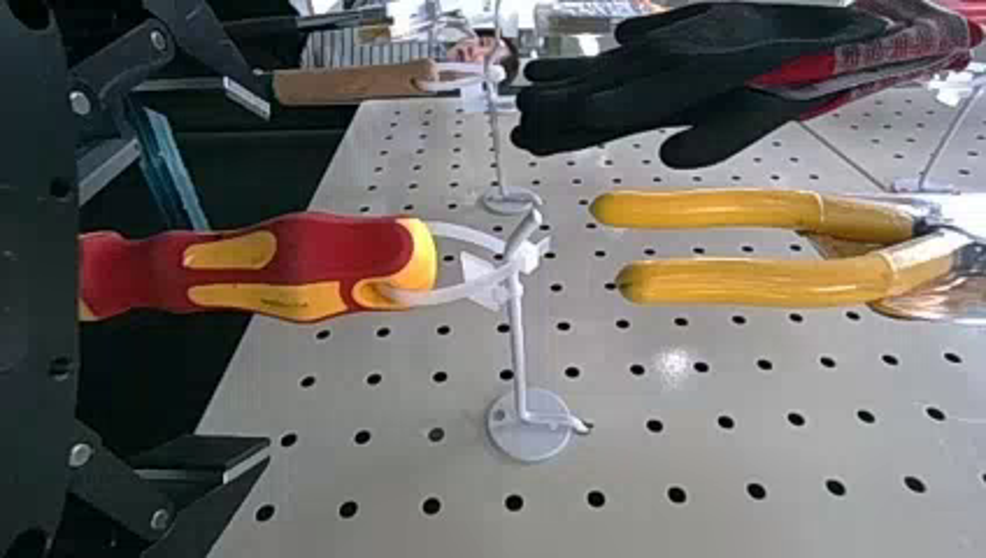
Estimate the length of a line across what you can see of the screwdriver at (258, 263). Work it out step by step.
True size ≈ 2.3 cm
Edges: (258, 226), (258, 312)
Size in pixels = 312 − 226 = 86 px
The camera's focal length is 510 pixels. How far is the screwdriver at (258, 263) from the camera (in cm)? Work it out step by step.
Distance from the camera = focal length × true size ÷ size in pixels = 510 × 2.3 ÷ 86 = 13.6 cm
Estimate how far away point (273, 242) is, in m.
0.131
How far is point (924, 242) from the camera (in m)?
0.141
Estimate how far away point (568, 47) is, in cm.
42.7
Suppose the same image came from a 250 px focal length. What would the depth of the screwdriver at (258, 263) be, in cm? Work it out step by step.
Distance from the camera = focal length × true size ÷ size in pixels = 250 × 2.3 ÷ 86 = 6.7 cm
